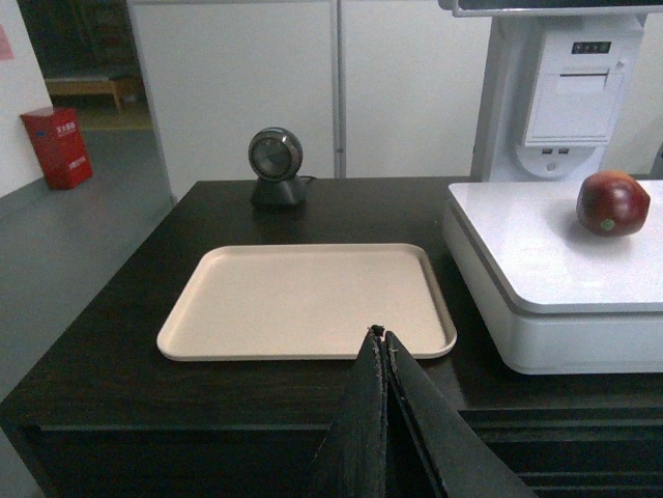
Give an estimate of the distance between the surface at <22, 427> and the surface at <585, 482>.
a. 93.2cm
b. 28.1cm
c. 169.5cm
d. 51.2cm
d.
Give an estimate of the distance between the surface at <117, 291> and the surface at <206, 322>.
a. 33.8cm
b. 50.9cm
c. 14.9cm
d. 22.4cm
c.
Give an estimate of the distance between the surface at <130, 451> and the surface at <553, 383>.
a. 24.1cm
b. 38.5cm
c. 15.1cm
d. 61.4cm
b.
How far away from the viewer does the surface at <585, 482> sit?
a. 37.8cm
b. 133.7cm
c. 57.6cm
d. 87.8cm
a.
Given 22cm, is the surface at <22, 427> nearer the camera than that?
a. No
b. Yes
a.
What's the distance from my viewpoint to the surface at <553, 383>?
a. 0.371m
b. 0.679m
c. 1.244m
a.
